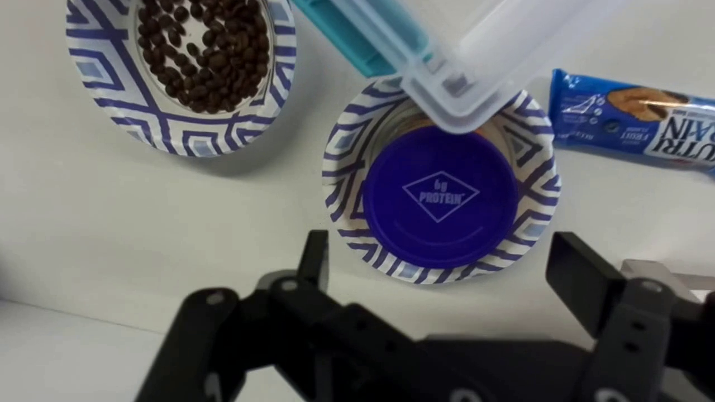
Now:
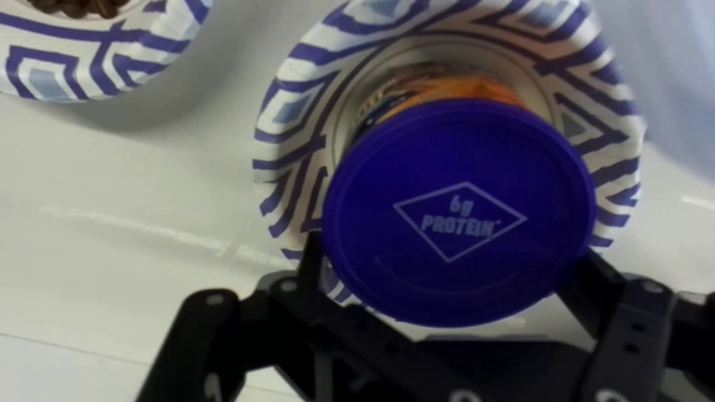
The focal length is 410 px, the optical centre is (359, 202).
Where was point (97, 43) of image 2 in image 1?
[226, 125]
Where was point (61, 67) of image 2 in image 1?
[209, 138]
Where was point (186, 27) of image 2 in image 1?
[274, 111]
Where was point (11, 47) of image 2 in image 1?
[183, 131]
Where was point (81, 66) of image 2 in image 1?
[219, 137]
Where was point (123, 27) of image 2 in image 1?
[239, 115]
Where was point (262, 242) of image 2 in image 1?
hidden
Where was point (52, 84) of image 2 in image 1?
[205, 147]
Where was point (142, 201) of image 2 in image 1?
[243, 221]
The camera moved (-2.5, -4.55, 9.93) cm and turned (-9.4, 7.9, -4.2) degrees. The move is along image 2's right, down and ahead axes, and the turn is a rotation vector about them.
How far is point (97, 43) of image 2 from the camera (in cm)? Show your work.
Same point in image 1: (226, 125)
Lens distortion: small
Corrected for the turn = (226, 125) rotated by (9.4, -7.9, 4.2) degrees = (161, 33)
Disparity in x = 161 - 97 = 64 px
Pixels from centre = 161 - 359 = -198 px
Depth = (focal length * move right - pixels from centre * move ahead) / disparity = (410 * (-2.5) - (-198) * 9.93) / 64 = (-1025 - (-1966.14)) / 64 = 941.14 / 64 = 14.7 cm
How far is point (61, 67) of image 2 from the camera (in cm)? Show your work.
Same point in image 1: (209, 138)
Lens distortion: small
Corrected for the turn = (209, 138) rotated by (9.4, -7.9, 4.2) degrees = (141, 45)
Disparity in x = 141 - 61 = 80 px
Pixels from centre = 141 - 359 = -218 px
Depth = (focal length * move right - pixels from centre * move ahead) / disparity = (410 * (-2.5) - (-218) * 9.93) / 80 = (-1025 - (-2164.74)) / 80 = 1139.74 / 80 = 14.2 cm
